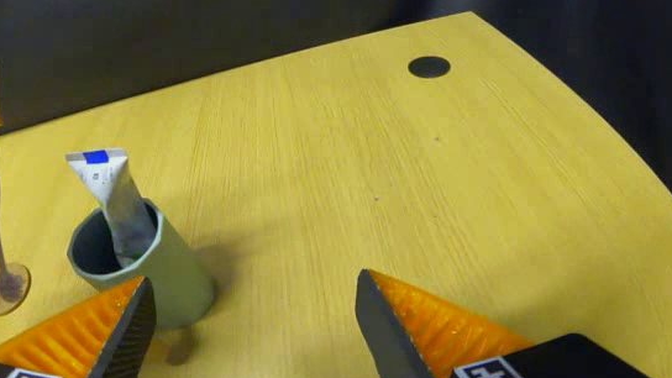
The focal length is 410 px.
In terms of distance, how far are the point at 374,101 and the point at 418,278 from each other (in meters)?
0.244

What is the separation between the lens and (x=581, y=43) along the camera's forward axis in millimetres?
641

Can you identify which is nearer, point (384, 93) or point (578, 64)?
point (384, 93)

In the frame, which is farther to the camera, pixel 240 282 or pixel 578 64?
pixel 578 64

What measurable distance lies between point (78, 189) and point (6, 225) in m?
0.120

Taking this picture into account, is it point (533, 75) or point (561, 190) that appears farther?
point (533, 75)

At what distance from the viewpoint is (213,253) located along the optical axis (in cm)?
32.5

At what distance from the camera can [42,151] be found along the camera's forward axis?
0.470m

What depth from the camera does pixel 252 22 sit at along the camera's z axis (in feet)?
1.680

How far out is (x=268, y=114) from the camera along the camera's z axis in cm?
45.5

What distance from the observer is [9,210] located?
0.388m

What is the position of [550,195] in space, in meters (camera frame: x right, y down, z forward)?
(0.190, 0.016, 0.314)

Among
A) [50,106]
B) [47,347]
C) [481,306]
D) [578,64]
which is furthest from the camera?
[578,64]

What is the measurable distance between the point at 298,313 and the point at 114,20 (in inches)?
19.73

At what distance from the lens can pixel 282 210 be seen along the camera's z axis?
35.1cm

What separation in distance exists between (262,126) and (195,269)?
0.736 ft

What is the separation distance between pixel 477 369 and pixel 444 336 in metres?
0.026

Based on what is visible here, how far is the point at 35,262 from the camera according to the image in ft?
1.075

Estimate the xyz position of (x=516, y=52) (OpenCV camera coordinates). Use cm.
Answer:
(25.5, -19.1, 46.8)

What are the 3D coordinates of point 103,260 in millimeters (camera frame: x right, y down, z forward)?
(-163, 66, 247)

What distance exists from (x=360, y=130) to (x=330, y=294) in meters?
0.205

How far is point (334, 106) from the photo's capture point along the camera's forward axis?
1.470 feet

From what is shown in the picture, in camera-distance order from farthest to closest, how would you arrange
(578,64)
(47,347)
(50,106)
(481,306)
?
(578,64) > (50,106) > (481,306) > (47,347)
